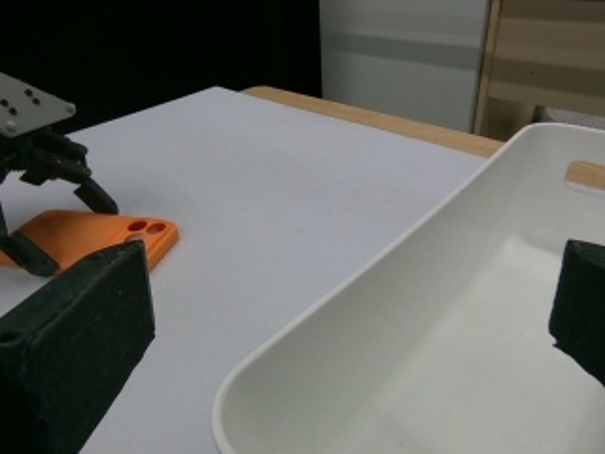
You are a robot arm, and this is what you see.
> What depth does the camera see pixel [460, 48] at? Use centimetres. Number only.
138.3
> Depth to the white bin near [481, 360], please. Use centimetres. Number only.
22.9
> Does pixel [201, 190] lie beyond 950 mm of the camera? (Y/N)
N
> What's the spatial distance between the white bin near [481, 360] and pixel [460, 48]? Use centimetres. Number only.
141.3
